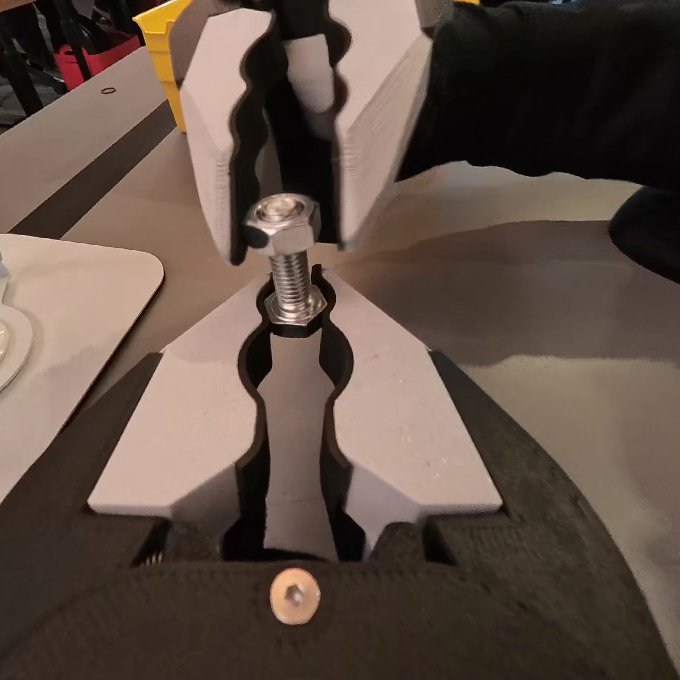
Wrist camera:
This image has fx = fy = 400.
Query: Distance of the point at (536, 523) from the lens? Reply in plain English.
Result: The distance between the lens and the point at (536, 523) is 66 millimeters.
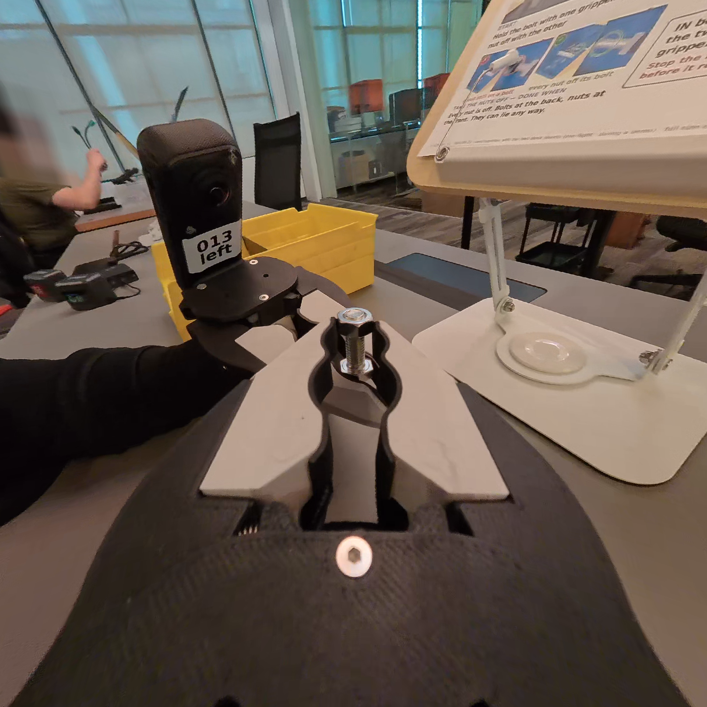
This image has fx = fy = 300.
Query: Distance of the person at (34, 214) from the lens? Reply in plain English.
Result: The distance between the lens and the person at (34, 214) is 1551 millimeters.
